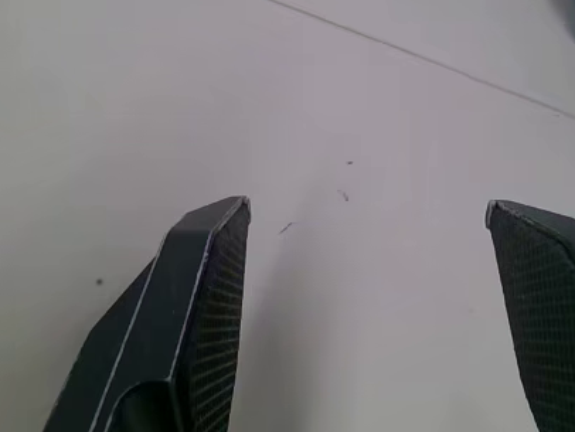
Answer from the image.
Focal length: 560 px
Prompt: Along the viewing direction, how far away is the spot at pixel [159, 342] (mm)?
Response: 63mm.

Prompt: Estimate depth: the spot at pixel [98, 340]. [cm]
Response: 6.4cm.

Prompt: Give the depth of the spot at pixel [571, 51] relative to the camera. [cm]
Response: 43.6cm.

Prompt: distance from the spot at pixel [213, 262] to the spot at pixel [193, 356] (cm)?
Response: 1.4cm.

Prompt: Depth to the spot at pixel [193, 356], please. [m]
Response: 0.064m.

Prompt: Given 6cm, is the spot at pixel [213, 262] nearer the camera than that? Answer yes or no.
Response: No.

